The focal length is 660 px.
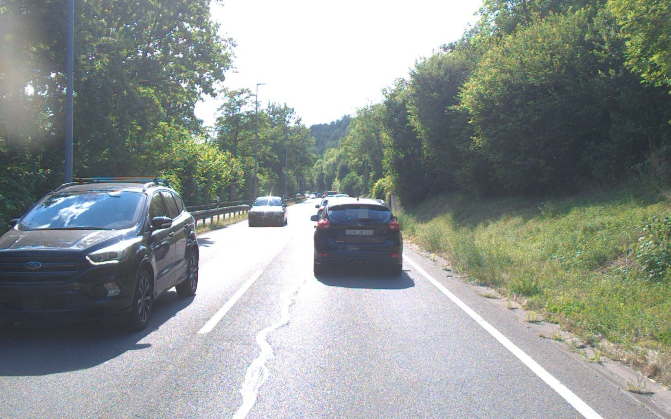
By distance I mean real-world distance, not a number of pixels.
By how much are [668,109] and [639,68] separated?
2.34m

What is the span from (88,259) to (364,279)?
4863mm

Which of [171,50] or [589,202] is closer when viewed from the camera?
[589,202]

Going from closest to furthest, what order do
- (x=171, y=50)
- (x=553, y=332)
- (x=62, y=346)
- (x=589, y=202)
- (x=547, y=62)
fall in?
(x=62, y=346) < (x=553, y=332) < (x=589, y=202) < (x=547, y=62) < (x=171, y=50)

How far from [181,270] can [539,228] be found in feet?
32.6

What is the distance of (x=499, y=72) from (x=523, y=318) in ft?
51.3

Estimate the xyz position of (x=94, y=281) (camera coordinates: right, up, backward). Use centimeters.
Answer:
(-341, -97, -940)

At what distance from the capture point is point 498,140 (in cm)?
2311

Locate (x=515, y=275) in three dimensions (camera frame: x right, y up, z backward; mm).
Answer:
(2977, -1047, -10849)

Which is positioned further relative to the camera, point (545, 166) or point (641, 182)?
point (545, 166)

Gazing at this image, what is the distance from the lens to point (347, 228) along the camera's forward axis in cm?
1203

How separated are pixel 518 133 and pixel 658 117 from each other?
5.51 metres

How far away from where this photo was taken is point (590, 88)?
1873 centimetres

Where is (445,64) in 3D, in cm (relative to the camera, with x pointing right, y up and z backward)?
(492, 621, -2910)

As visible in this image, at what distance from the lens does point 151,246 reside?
9421 mm

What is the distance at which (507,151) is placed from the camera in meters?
22.8

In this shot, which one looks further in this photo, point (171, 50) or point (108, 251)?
point (171, 50)

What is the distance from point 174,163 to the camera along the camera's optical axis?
4129cm

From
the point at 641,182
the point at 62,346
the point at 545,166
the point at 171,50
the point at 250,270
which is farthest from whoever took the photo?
the point at 171,50

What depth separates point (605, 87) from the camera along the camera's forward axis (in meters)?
18.0

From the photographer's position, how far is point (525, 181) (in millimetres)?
22731

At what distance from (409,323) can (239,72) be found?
38618 millimetres

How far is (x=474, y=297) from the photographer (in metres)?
9.91
